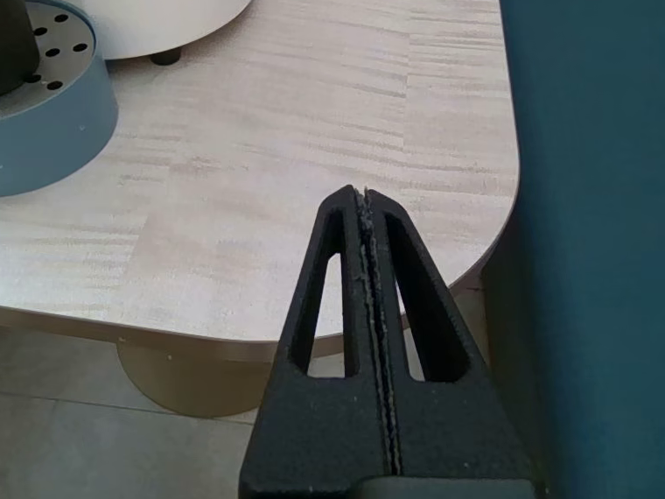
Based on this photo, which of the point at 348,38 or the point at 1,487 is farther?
the point at 1,487

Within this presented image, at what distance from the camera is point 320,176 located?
1.061ft

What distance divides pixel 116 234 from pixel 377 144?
0.159 meters

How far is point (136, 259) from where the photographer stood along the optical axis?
0.280 meters

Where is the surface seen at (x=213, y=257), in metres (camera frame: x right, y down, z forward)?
(-0.061, 0.004, 0.284)

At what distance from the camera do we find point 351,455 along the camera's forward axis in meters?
0.072

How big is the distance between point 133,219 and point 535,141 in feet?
2.185

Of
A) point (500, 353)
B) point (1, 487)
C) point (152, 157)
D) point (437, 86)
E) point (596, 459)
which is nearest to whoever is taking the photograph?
point (152, 157)

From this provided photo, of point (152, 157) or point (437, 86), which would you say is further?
point (437, 86)

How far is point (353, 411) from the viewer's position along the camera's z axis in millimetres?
78

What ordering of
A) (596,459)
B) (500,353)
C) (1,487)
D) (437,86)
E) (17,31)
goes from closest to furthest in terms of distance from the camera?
(17,31) → (437,86) → (596,459) → (500,353) → (1,487)

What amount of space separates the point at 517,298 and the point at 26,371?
2.861ft

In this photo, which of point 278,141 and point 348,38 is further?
point 348,38

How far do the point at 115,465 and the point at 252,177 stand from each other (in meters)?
0.806

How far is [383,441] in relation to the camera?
7.5 centimetres

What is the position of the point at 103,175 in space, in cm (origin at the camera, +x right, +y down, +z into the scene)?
(-12.9, -4.2, 31.2)

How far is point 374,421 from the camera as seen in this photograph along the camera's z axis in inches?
3.03

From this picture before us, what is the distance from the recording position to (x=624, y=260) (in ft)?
2.263

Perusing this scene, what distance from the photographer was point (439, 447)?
7.4cm

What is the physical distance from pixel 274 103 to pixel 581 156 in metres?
0.583

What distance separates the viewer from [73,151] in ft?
0.999

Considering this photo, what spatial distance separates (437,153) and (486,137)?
0.122 ft

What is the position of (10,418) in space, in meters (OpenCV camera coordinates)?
(-0.569, 0.297, 0.980)
